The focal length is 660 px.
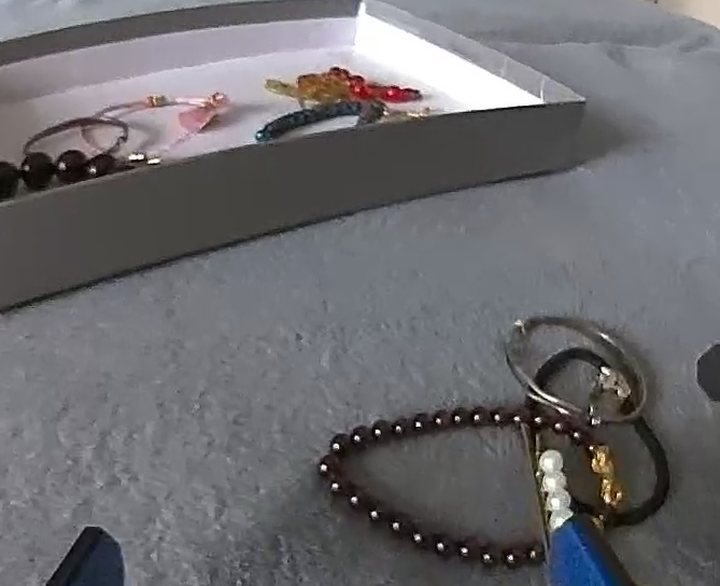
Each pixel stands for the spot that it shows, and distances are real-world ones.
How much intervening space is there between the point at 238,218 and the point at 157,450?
0.091m

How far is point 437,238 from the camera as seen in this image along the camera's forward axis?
0.247 m

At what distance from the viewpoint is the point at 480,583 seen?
0.445ft

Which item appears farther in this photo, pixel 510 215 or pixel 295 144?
pixel 510 215

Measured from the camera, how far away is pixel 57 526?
0.132m

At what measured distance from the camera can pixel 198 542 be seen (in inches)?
5.33

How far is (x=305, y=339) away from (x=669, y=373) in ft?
0.395

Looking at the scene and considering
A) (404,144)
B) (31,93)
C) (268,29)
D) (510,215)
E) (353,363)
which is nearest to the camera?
(353,363)

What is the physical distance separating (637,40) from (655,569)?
2.097ft

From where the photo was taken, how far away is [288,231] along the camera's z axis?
236 millimetres

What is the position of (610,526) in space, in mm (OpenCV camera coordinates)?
(63, 57, 150)

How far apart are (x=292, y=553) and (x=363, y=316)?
86 mm

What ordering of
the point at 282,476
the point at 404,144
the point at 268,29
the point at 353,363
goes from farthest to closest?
the point at 268,29 > the point at 404,144 > the point at 353,363 > the point at 282,476

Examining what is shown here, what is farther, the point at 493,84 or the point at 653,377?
the point at 493,84

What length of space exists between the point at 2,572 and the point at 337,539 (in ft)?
0.250

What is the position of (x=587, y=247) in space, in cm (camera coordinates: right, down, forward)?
(9.2, -2.0, 25.8)

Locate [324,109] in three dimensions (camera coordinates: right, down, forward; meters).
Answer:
(-0.017, -0.090, 0.316)

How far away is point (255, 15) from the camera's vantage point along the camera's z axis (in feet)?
1.233

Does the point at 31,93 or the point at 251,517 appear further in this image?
the point at 31,93

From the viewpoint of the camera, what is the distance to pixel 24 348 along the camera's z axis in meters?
0.175

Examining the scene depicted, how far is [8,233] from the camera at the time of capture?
0.170 metres

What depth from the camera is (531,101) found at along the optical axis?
32.6 centimetres

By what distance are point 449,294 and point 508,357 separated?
0.109 ft
